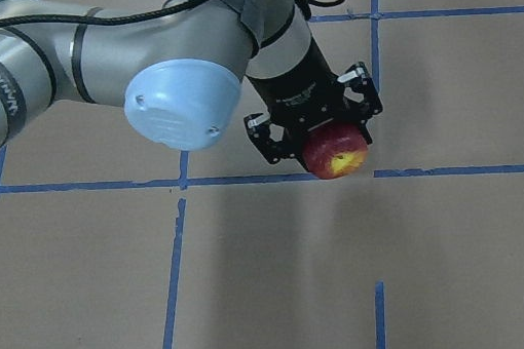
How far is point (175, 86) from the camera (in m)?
0.506
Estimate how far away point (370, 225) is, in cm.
85.8
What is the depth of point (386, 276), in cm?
83.0
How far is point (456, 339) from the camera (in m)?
0.796
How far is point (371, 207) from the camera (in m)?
0.867
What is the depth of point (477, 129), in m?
0.902
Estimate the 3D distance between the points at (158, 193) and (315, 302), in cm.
24.6
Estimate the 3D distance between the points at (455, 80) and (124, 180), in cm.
44.1
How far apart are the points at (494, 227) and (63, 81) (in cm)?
50.4
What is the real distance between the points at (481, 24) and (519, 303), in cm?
38.3
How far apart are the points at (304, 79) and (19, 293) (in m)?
0.447
